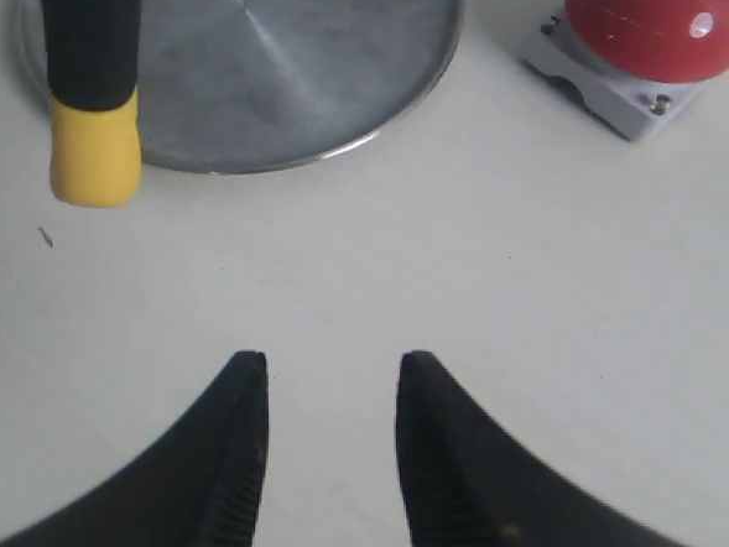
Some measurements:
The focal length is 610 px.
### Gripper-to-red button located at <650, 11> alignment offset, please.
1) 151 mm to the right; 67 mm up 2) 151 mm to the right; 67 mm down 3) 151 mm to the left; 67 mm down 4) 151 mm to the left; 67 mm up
1) 151 mm to the right; 67 mm up

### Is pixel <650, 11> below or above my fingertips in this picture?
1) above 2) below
1) above

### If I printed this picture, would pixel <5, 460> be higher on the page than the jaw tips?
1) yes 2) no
2) no

